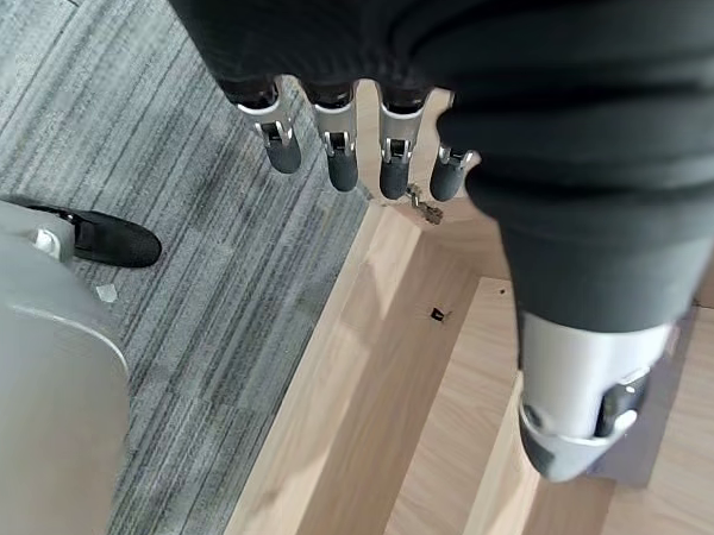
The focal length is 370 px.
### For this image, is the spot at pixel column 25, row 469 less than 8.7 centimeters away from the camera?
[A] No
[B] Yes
A

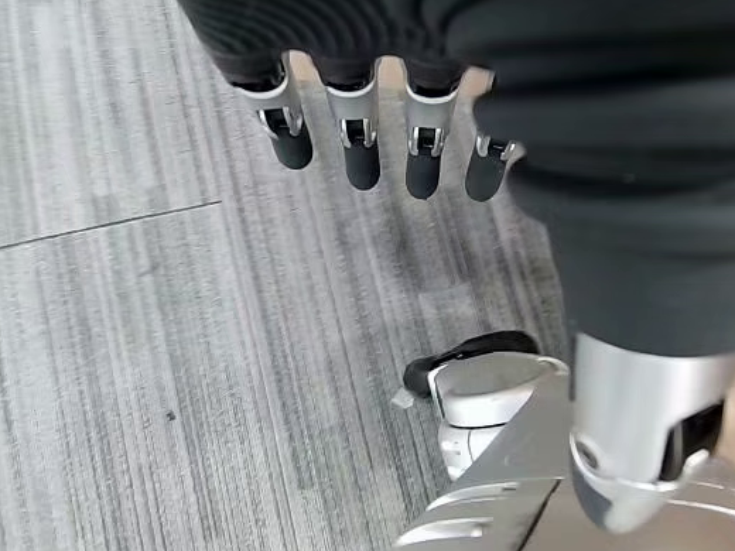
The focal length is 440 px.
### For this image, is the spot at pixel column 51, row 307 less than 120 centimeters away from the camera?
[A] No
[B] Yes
B

